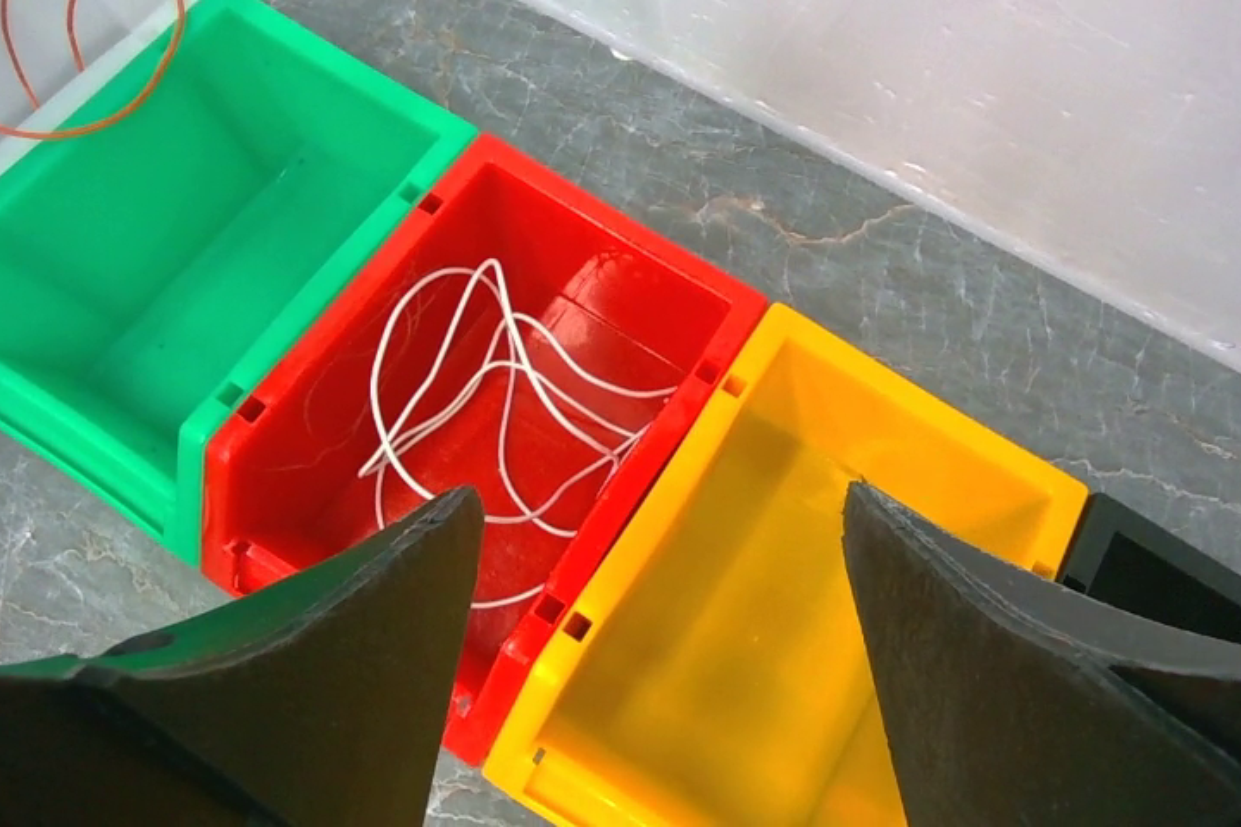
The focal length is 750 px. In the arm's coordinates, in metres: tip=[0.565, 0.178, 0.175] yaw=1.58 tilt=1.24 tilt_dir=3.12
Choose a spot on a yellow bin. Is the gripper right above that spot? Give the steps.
Yellow bin: pixel (693, 719)
Spot straight below the gripper: (642, 562)
Error right in the picture ~ 0.024 m
Error up in the picture ~ -0.047 m
Picture right, in the arm's axes = (cos(yaw), sin(yaw)) = (cos(1.58), sin(1.58)) = (-0.009, 1.000)
Picture up, in the arm's axes = (-sin(yaw), cos(yaw)) = (-1.000, -0.009)
Move = error right * picture right + error up * picture up = 0.024 * (-0.009, 1.000) + (-0.047) * (-1.000, -0.009) = (0.047, 0.024) m
Target = tip + move = (0.565, 0.178) + (0.047, 0.024) = (0.612, 0.202) m
Length of the move = sqrt(0.047**2 + 0.024**2) = 0.053 m
Lined up (within 0.02 m)? 0.053 >= 0.02, so no
